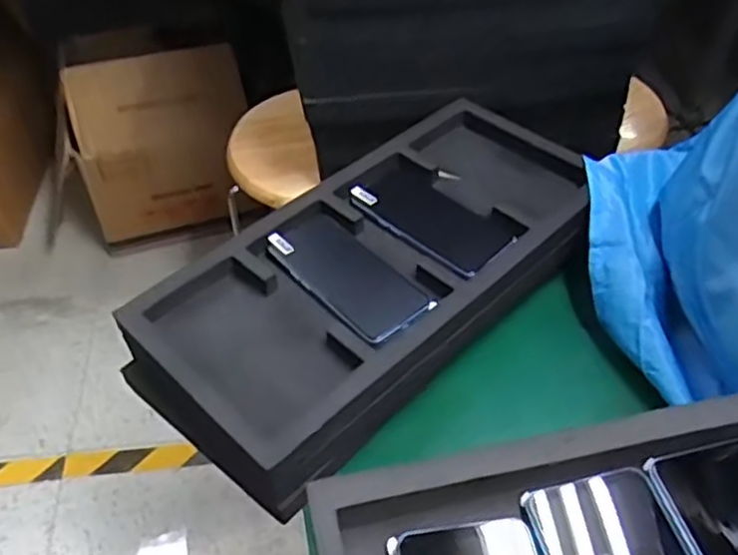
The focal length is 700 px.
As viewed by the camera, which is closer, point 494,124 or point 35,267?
point 494,124

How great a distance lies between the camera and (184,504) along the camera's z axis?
113.4cm

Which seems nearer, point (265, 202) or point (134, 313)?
point (134, 313)

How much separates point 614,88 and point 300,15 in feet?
1.412

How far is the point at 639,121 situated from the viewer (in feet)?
3.914

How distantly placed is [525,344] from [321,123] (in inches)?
15.98

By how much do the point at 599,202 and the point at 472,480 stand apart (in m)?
0.422

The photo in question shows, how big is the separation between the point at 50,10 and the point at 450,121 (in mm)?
1262

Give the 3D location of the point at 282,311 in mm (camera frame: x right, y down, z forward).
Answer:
(-80, 32, 657)

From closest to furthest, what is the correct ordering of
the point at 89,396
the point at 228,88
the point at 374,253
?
the point at 374,253 → the point at 89,396 → the point at 228,88

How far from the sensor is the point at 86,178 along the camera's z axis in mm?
1384

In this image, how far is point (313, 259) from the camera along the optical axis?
0.694m

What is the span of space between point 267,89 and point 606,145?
89.5 cm

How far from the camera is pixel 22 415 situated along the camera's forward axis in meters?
1.250

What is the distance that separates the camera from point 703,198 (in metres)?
0.660

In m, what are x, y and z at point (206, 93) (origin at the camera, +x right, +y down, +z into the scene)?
(-0.327, -0.371, 1.421)

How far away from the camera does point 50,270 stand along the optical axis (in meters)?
1.524

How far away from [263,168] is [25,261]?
2.587 ft

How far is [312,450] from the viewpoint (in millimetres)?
548

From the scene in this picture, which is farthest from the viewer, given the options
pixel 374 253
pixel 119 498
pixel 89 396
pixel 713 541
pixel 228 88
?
pixel 228 88

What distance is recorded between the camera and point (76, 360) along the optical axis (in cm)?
135.2

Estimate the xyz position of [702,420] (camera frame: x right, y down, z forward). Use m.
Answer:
(0.202, 0.087, 0.427)

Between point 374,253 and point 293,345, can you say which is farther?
point 374,253
